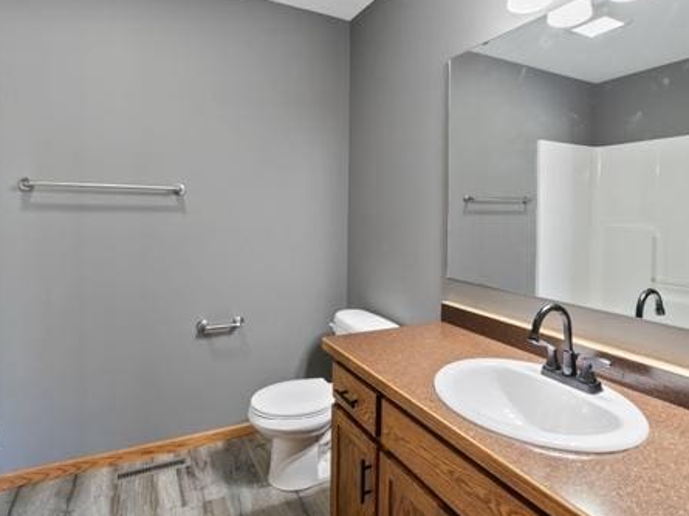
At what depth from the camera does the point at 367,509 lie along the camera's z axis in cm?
138

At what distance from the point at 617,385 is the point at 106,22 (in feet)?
8.35

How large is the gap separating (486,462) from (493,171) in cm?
113

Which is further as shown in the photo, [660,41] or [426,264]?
[426,264]

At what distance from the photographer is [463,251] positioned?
1.79 metres

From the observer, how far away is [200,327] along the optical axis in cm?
242

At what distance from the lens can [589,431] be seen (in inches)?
41.2

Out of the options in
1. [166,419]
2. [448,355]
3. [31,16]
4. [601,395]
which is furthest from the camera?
[166,419]

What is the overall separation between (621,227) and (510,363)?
514 millimetres

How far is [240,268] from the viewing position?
2.49 meters

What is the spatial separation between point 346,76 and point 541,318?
2.02 m

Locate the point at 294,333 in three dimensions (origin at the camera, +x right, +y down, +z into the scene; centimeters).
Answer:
(-28, 43, 265)

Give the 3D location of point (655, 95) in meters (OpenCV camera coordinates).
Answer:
(0.84, -0.44, 1.10)

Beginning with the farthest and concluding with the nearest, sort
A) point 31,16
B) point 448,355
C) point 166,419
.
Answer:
1. point 166,419
2. point 31,16
3. point 448,355

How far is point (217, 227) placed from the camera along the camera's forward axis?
7.89 feet

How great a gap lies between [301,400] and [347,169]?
1.35 meters

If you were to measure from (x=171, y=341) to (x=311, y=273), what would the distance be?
82cm

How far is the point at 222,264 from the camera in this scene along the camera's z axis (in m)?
2.44

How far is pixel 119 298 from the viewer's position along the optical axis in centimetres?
225

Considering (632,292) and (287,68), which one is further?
(287,68)

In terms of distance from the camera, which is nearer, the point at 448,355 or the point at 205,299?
the point at 448,355

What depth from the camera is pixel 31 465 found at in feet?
7.16

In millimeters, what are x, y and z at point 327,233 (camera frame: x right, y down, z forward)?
(-94, -158, 2680)
